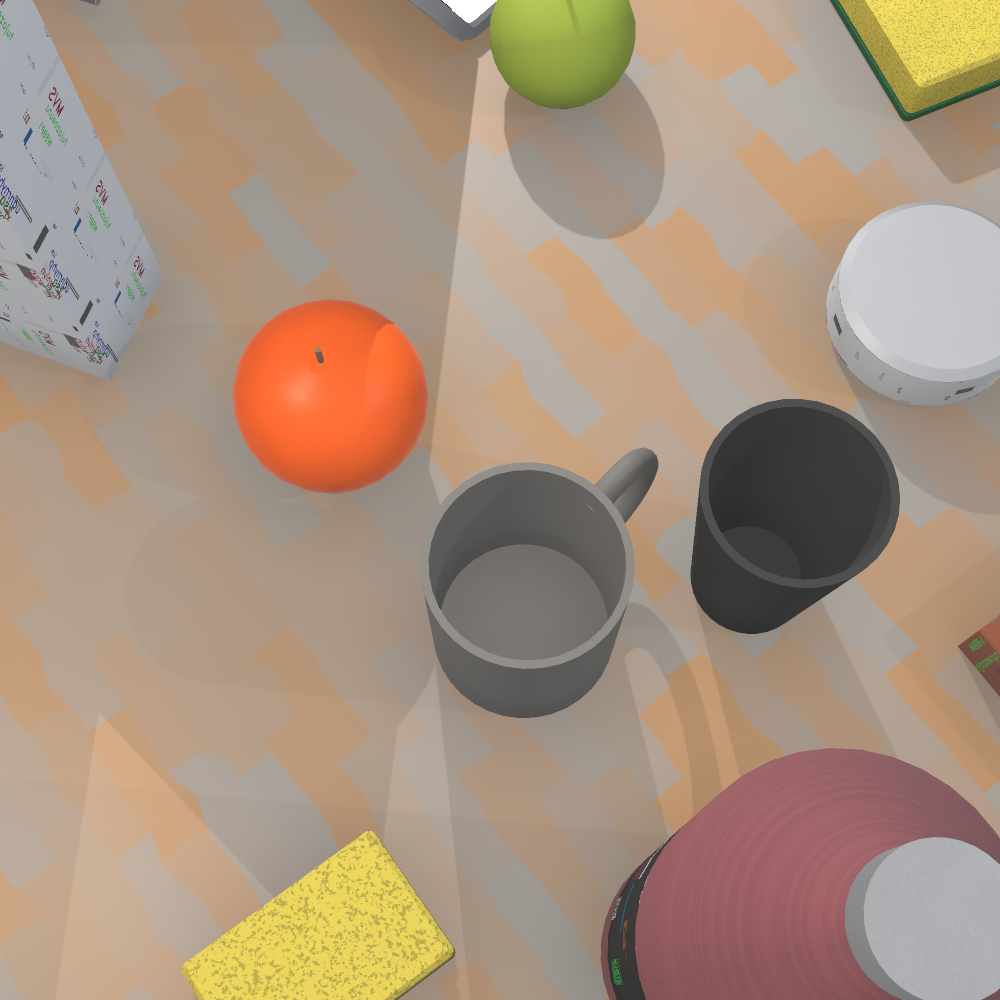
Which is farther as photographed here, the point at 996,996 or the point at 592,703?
the point at 592,703

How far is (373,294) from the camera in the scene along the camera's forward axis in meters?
0.656

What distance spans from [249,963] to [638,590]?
8.40 inches

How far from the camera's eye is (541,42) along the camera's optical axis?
2.085 ft

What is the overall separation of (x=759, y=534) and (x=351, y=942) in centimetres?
23.4

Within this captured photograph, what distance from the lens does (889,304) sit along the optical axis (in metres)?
0.615

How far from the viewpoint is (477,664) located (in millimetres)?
518

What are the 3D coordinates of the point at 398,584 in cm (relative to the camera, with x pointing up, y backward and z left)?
(-3.5, -61.4, 4.3)

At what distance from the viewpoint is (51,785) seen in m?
0.587

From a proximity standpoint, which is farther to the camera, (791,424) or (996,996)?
(791,424)

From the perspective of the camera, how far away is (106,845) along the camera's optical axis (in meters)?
0.580

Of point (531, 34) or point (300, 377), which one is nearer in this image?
point (300, 377)

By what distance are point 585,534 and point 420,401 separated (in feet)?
0.282

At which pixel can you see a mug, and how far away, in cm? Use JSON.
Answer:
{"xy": [532, 581], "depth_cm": 61.0}

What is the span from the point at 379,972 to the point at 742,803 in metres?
0.241

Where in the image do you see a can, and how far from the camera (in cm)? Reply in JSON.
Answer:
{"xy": [920, 304], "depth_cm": 61.5}

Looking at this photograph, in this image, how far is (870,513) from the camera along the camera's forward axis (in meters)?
0.528

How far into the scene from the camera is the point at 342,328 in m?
0.573

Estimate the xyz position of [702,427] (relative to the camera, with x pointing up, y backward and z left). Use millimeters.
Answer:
(31, -636, -88)
